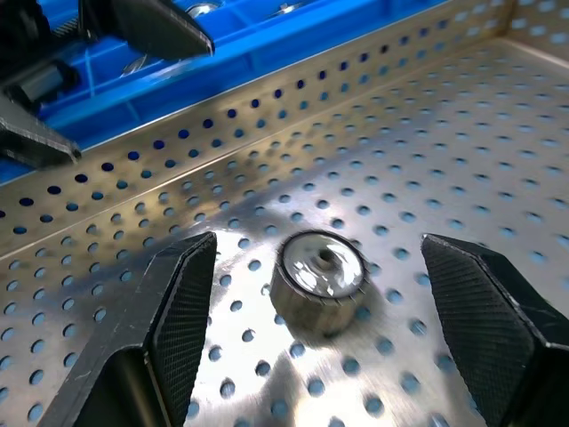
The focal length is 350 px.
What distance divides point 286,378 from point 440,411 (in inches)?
2.15

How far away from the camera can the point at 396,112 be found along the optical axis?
22.1 cm

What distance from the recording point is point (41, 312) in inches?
6.69

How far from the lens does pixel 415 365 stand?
12.8 cm

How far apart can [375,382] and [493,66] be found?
22.2cm

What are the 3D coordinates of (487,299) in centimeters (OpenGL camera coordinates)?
(4.3, -1.8, -7.2)

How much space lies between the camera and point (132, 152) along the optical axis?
196mm

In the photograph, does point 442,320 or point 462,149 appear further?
point 462,149

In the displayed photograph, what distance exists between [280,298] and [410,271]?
0.059m

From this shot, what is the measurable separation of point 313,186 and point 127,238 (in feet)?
0.348

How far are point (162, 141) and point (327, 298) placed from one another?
0.435ft

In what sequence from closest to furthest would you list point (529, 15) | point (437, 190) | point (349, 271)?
point (349, 271)
point (437, 190)
point (529, 15)

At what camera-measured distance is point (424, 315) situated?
0.139 metres

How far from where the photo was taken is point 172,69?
0.582 feet

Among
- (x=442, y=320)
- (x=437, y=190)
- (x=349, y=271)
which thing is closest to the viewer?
(x=442, y=320)

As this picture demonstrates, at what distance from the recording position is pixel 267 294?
0.156 meters

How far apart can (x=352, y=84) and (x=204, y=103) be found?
0.100 meters

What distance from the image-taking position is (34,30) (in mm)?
143

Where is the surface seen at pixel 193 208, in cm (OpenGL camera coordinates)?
(-4.8, 0.3, -19.6)

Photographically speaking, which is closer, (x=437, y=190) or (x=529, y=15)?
(x=437, y=190)

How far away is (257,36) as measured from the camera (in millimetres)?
187

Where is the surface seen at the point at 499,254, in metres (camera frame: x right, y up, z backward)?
(0.050, -0.009, -0.079)

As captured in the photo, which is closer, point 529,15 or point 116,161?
point 116,161
